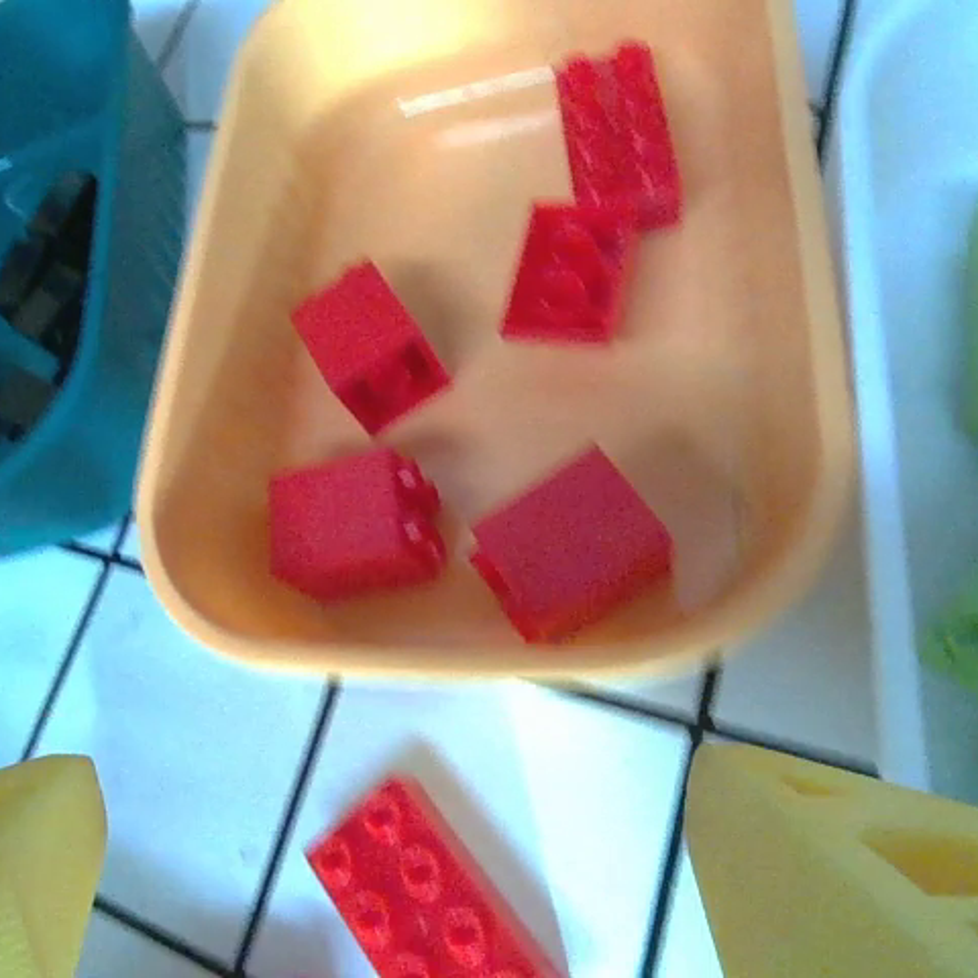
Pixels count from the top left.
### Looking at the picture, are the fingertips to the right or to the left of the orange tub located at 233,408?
right

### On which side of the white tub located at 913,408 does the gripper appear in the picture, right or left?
left

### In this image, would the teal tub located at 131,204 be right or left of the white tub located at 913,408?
left

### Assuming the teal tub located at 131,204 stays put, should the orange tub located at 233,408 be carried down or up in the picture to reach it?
up

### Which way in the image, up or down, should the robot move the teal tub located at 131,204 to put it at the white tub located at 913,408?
down

